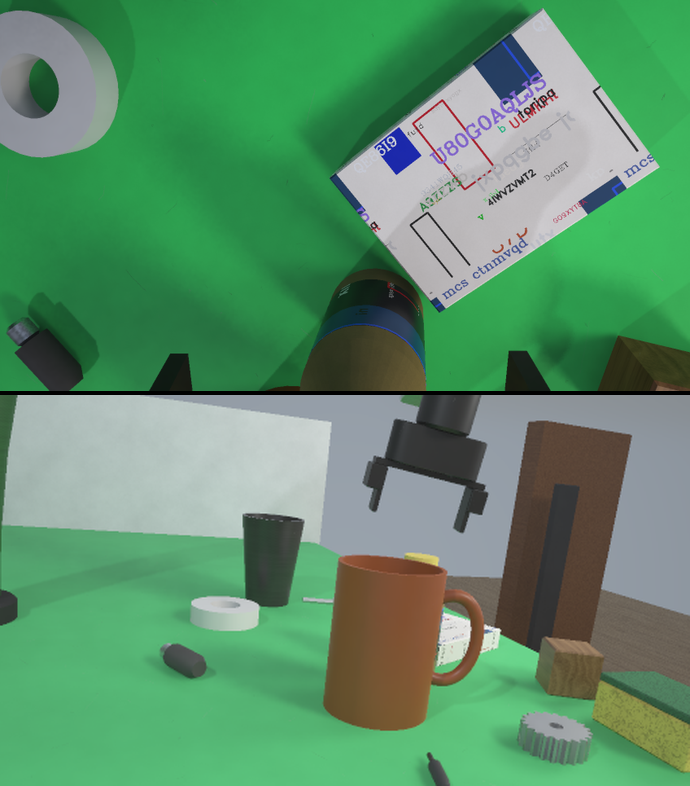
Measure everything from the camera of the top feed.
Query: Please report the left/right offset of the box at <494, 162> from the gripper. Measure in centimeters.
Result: For the box at <494, 162>: 6.6 cm to the right.
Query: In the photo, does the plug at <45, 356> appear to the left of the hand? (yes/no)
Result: Yes.
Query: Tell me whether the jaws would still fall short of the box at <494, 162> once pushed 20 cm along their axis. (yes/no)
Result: No.
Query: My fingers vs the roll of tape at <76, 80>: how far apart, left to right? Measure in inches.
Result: It comes to 5.2 in to the left.
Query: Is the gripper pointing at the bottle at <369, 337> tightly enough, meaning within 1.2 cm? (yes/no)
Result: No.
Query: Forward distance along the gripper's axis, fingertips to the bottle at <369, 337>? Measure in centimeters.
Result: Still 5.8 cm.
